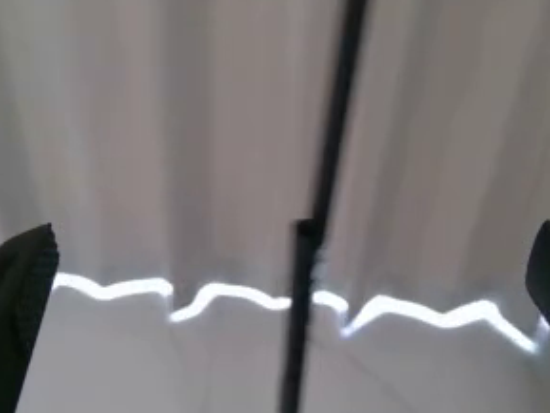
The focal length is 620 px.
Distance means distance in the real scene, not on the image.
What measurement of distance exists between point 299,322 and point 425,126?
2.337 ft

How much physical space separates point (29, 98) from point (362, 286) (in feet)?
2.65

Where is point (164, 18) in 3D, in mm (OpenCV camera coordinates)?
(-190, -320, 1066)

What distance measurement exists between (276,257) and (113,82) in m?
0.52

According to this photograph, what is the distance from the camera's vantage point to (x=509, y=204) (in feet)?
4.21

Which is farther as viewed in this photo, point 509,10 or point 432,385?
point 432,385

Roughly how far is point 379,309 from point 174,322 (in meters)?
0.49

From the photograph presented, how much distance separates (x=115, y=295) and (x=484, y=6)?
0.99 m

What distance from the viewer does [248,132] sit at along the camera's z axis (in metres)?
1.21

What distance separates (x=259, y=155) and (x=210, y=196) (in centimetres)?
14.9

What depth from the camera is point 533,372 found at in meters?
1.37

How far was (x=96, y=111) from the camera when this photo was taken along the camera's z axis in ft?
3.87

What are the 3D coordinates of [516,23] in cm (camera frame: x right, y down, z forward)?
(40.4, -30.4, 107.2)

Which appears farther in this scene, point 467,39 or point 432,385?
point 432,385

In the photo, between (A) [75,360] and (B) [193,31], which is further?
(A) [75,360]

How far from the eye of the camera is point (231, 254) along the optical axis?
1399 mm

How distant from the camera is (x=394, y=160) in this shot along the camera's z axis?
4.036ft

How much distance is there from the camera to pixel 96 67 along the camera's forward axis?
1.13 metres

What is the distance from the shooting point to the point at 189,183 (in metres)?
1.26

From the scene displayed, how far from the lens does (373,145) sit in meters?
1.21

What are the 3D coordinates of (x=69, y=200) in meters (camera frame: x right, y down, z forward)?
(-0.445, -0.012, 1.309)
